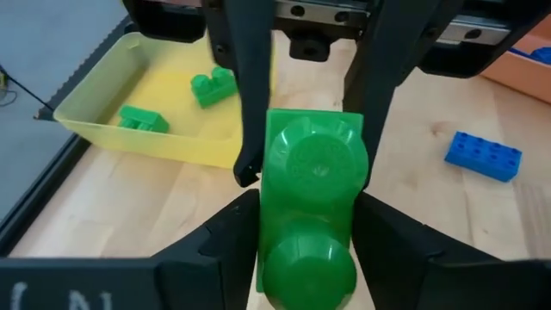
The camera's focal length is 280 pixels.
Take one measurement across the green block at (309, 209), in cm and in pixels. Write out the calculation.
True span: about 3.0 cm
Opposite edges: (261, 206), (352, 213)
Span in the image = sqrt((352 - 261)^2 + (213 - 206)^2) = 91 px
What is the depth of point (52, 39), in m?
2.452
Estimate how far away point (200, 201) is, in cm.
32.7
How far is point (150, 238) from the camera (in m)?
0.310
